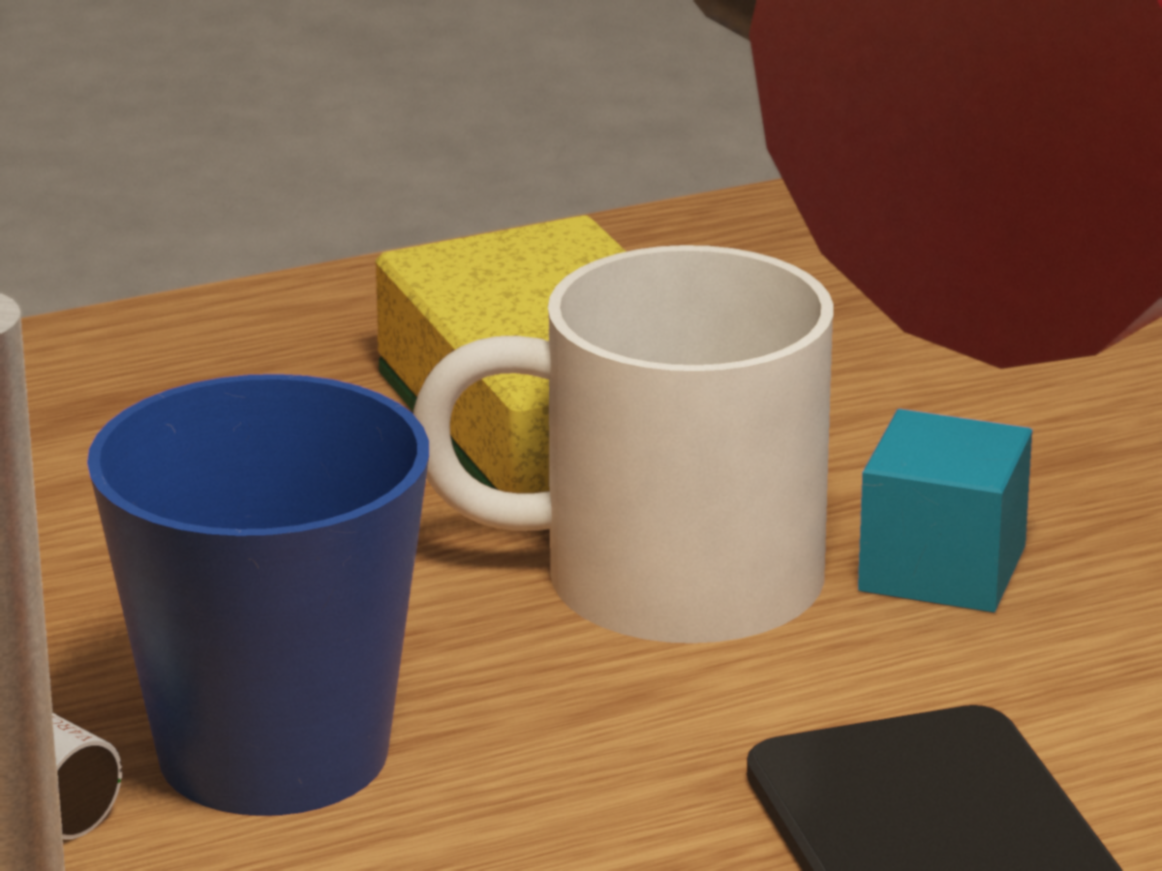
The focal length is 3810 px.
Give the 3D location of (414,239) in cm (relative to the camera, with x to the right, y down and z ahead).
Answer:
(-11.6, -13.7, 266.7)

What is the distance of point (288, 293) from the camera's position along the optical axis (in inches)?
47.23

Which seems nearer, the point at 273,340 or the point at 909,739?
the point at 909,739

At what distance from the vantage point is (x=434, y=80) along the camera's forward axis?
2.920 metres

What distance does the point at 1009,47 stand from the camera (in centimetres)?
48.5

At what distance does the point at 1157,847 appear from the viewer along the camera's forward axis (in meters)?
0.926

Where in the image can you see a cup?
(264,609)

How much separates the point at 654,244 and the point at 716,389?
0.853ft

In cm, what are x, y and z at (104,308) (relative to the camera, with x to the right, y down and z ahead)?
(-14.9, -4.0, 119.1)

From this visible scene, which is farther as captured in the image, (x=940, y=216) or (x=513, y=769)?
(x=513, y=769)

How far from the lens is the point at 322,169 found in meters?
2.773

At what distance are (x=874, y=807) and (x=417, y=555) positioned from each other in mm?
181

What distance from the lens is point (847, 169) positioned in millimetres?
511

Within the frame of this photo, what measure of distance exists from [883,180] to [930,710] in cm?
47.2

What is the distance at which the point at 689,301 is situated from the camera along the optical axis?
1044mm

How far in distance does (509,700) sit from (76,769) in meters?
0.123

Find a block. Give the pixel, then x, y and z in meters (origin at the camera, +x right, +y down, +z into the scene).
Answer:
[944,510], at (0.097, 0.020, 1.014)

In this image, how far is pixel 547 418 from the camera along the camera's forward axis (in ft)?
3.449

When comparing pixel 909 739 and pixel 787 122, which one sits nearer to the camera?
pixel 787 122
